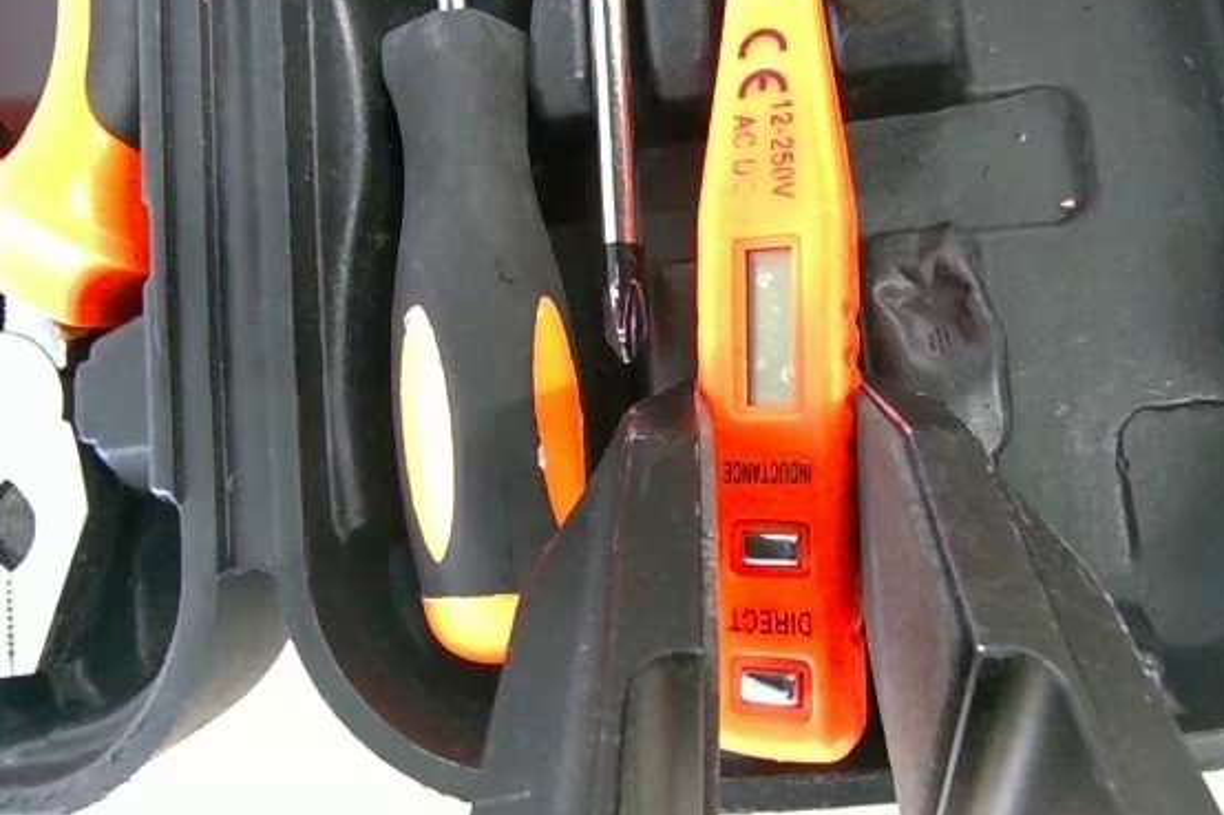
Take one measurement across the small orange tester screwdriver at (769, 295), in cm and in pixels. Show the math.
Real size ~ 1.7 cm
Opposite edges: (699, 297), (858, 294)
Apparent size = sqrt((858 - 699)**2 + (297 - 294)**2) = 159 px
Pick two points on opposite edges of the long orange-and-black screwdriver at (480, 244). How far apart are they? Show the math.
Real size ~ 1.8 cm
Opposite edges: (400, 251), (549, 239)
Apparent size = sqrt((549 - 400)**2 + (251 - 239)**2) = 149 px
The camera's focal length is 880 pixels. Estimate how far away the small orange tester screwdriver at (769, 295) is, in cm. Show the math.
Distance from the camera = focal length * real size / apparent size = 880 * 1.7 / 159 = 9.4 cm
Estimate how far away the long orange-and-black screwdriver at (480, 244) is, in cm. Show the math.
Distance from the camera = focal length * real size / apparent size = 880 * 1.8 / 149 = 10.6 cm
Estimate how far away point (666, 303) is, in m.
0.114
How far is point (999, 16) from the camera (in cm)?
11.8
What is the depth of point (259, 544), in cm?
10.3
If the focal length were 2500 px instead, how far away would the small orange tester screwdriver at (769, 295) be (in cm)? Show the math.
Distance from the camera = focal length * real size / apparent size = 2500 * 1.7 / 159 = 26.7 cm
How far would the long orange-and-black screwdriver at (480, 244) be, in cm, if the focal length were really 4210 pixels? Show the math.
Distance from the camera = focal length * real size / apparent size = 4210 * 1.8 / 149 = 50.9 cm
